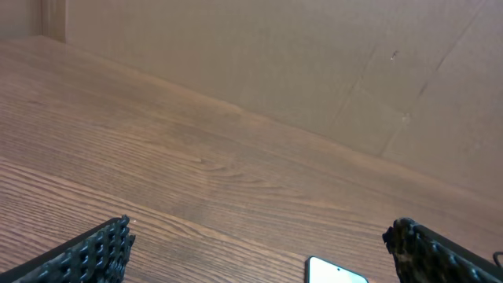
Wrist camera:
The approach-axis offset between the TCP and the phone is 13 cm.
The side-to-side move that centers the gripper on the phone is 8 cm right.
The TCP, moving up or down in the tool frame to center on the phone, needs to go 19 cm down.
